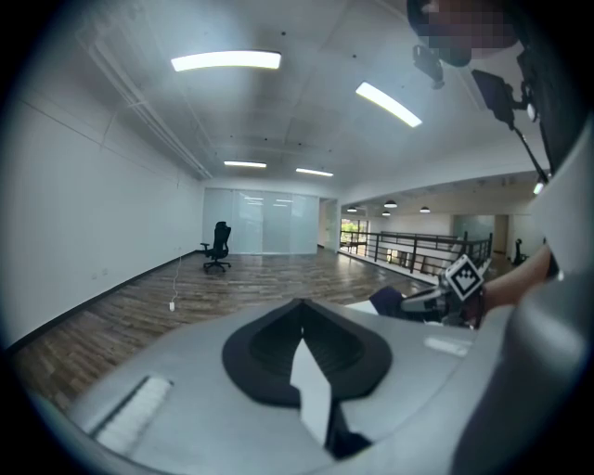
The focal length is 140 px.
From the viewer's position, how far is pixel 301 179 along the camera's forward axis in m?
4.774

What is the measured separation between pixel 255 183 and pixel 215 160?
152.0 centimetres

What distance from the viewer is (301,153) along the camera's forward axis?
12.642ft

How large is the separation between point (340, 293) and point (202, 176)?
499.8cm

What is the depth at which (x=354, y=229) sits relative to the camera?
507.1 cm

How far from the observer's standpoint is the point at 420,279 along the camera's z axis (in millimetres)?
2303

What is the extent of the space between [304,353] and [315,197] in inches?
195.80

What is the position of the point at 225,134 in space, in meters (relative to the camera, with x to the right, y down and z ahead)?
(-1.864, -2.592, 3.043)

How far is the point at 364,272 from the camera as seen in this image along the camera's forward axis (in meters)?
3.081

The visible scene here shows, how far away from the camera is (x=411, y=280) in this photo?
2.386 metres

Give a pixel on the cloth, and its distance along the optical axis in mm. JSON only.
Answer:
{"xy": [390, 300], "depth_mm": 281}

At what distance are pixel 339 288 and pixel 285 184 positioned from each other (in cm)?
367.8

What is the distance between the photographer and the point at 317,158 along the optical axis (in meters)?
4.127

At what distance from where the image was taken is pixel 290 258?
4.253m

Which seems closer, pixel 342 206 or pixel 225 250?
pixel 225 250

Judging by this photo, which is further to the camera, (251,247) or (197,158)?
(251,247)

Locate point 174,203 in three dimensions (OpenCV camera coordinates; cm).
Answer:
(-290.9, -69.7, 270.9)

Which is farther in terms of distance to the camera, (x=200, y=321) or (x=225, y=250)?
(x=225, y=250)
